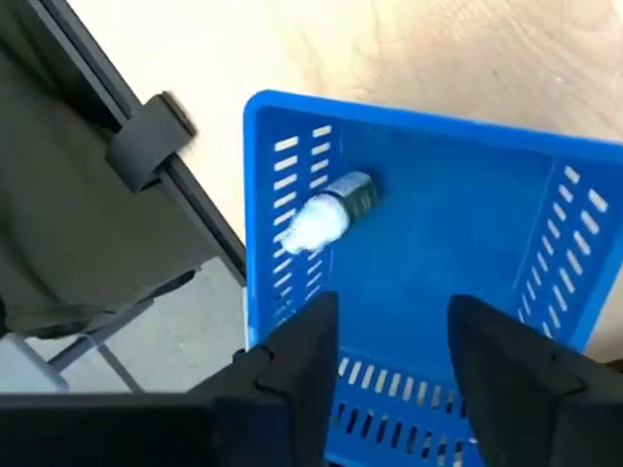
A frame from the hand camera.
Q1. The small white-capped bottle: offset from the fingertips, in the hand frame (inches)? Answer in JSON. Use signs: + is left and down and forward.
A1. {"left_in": 0.7, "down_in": -0.3, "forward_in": 2.2}

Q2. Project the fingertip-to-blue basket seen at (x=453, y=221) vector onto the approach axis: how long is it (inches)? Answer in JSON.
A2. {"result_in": 3.2}

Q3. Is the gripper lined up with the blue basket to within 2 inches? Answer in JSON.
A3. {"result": true}

